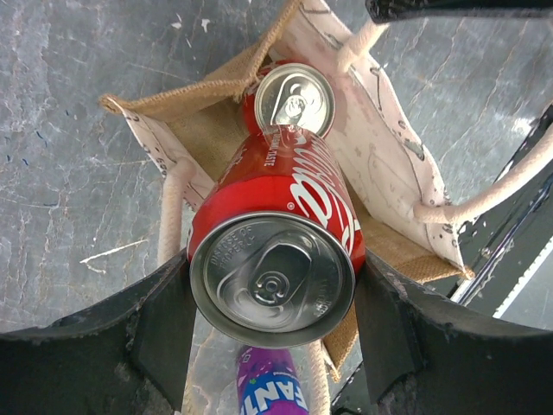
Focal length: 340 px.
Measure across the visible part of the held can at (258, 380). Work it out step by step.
Physical size ~ 6.2 cm
Opposite edges: (237, 380), (298, 380)
Size in pixels = 298 - 237 = 61 px
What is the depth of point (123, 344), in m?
0.072
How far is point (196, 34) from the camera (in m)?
0.301
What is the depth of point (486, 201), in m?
0.184
